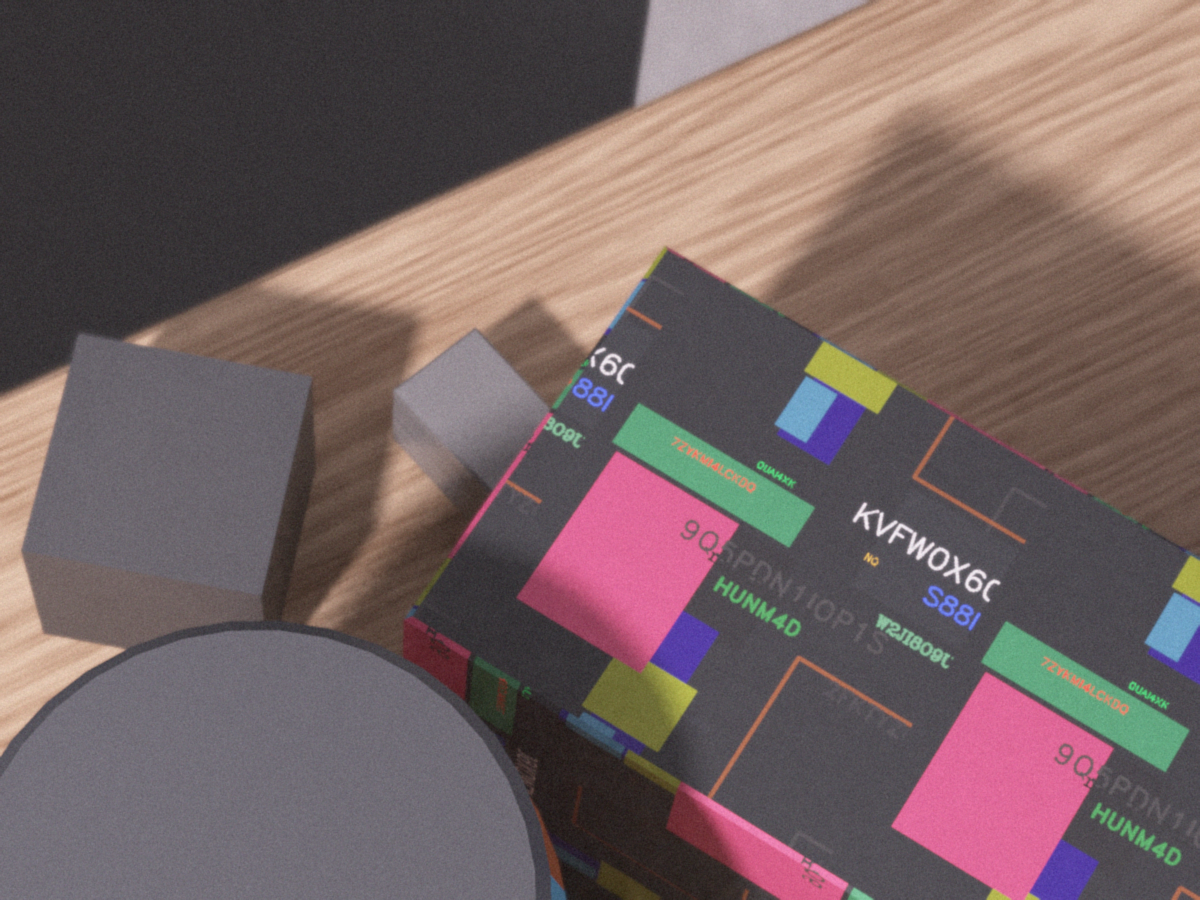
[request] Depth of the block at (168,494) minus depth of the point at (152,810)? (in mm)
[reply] ~102 mm.
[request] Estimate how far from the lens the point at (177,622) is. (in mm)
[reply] ~511 mm.
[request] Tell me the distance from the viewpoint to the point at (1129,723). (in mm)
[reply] ~445 mm.
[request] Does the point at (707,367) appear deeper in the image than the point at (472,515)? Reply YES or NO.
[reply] NO.
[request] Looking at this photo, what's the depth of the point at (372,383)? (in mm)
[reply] ~548 mm.
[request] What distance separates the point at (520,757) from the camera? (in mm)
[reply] ~467 mm.
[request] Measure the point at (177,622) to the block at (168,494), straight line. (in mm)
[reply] ~23 mm.
